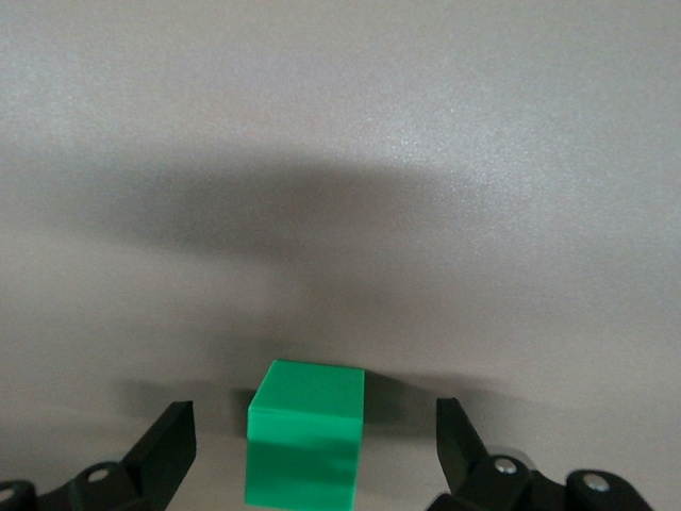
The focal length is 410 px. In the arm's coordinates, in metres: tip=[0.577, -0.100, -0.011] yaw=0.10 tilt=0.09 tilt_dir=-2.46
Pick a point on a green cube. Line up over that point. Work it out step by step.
Green cube: at (305, 445)
Going straight down, the gripper lands at: (316, 407)
Offset right in the image ≈ 0.002 m
Offset up in the image ≈ 0.009 m, after correcting for the viewing angle (in raw pixels, the point is below the landing spot)
Image right, in the arm's axes = (cos(yaw), sin(yaw)) = (cos(0.10), sin(0.10)) = (0.995, 0.100)
Image up, in the arm's axes = (-sin(yaw), cos(yaw)) = (-0.100, 0.995)
Move = offset right × image right + offset up × image up = 0.002 × (0.995, 0.100) + 0.009 × (-0.100, 0.995) = (0.001, 0.009) m
Goal = tip + move = (0.577, -0.100) + (0.001, 0.009) = (0.578, -0.091) m
Distance to move = √(0.001² + 0.009²) = 0.009 m
Lined up before the move (within 0.02 m)? 0.009 < 0.02, so yes
